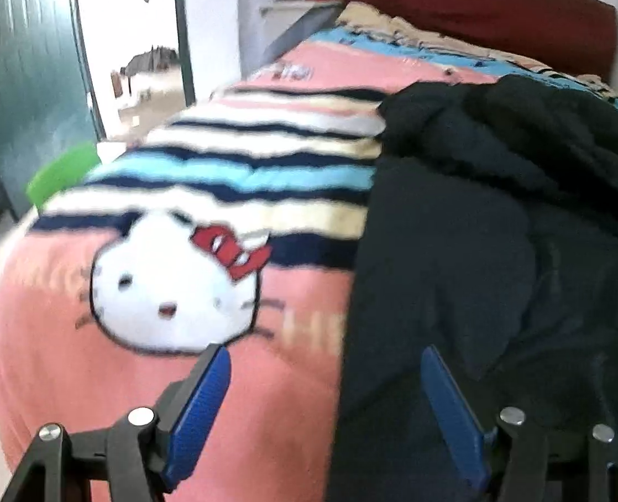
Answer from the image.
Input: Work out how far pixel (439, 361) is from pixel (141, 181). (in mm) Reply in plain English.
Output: Looks like 366 mm.
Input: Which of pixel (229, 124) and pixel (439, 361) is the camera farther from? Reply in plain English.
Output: I think pixel (229, 124).
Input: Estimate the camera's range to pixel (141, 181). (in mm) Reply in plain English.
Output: Looks like 352 mm.
